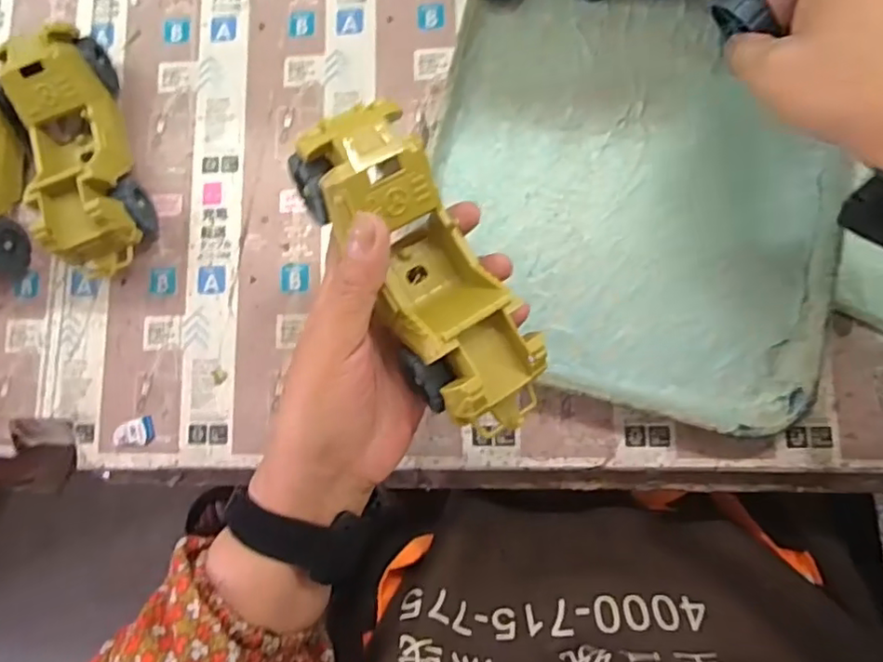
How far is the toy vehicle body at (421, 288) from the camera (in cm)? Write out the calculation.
Opposite edges: (329, 117), (517, 428)
Physical size ~ 17.8 cm
Apparent size = sqrt((517 - 329)**2 + (428 - 117)**2) = 363 px
Focal length ~ 590 px
Distance = focal length * physical size / apparent size = 590 * 17.8 / 363 = 28.9 cm
